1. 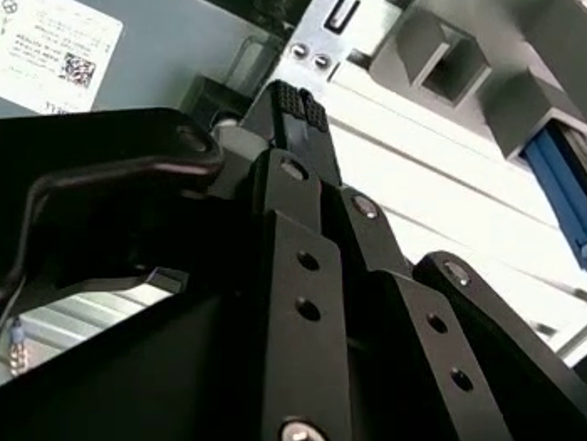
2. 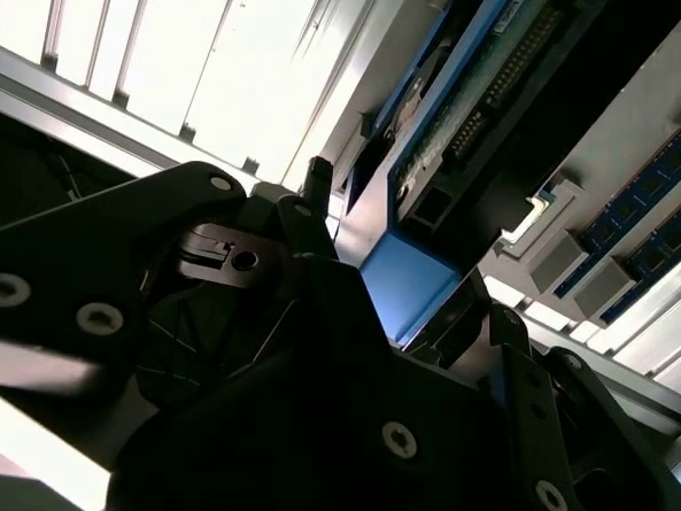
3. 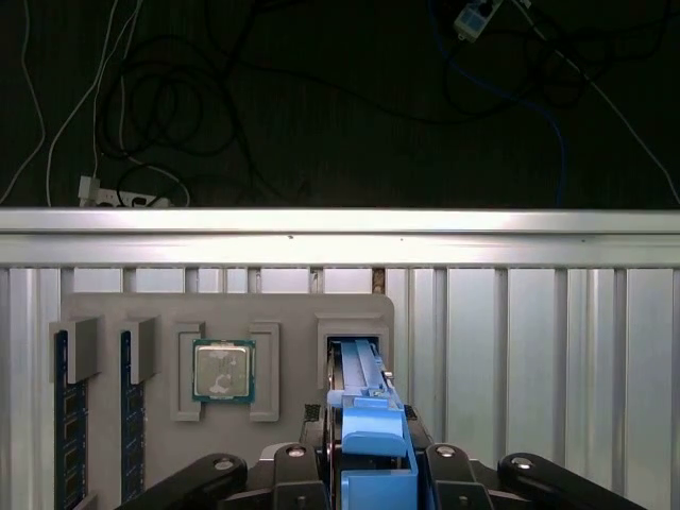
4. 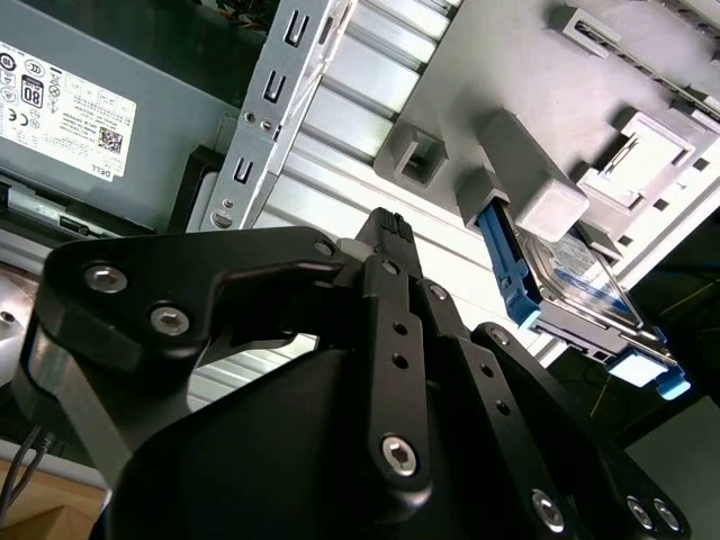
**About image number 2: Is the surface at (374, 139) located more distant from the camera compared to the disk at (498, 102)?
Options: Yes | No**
Yes

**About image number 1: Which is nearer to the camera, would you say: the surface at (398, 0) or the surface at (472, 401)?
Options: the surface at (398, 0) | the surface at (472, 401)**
the surface at (472, 401)

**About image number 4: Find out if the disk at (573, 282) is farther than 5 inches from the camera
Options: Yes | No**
Yes

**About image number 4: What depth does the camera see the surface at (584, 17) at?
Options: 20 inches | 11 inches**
11 inches

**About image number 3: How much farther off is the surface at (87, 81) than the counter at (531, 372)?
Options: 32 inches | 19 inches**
32 inches

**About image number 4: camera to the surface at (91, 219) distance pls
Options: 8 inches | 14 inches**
8 inches

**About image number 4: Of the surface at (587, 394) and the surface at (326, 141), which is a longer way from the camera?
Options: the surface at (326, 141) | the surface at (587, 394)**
the surface at (587, 394)

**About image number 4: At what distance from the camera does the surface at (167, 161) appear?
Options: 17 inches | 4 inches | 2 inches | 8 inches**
8 inches

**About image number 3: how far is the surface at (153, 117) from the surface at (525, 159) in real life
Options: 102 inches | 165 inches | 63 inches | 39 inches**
39 inches

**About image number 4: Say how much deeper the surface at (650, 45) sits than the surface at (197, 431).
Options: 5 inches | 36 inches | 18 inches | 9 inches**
9 inches

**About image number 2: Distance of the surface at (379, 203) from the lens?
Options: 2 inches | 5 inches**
5 inches

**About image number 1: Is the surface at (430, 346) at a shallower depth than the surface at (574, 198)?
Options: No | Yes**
Yes

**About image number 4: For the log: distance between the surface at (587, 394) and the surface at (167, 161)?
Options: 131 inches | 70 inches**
70 inches

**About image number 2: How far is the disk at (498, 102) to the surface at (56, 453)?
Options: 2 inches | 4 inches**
4 inches

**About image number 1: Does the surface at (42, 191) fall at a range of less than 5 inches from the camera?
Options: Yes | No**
Yes

